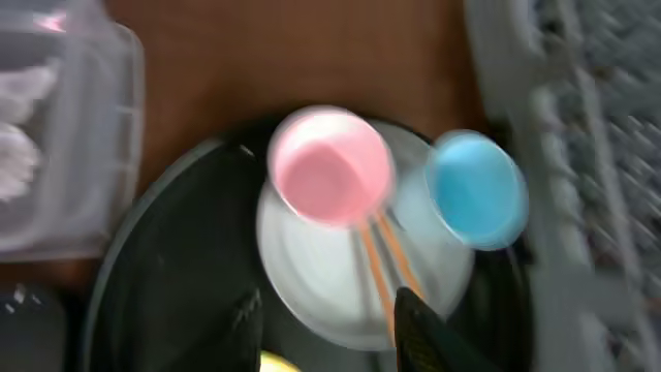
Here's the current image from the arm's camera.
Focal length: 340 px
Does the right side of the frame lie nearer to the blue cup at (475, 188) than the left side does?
yes
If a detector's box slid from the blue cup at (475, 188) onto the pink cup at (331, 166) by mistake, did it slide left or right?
left
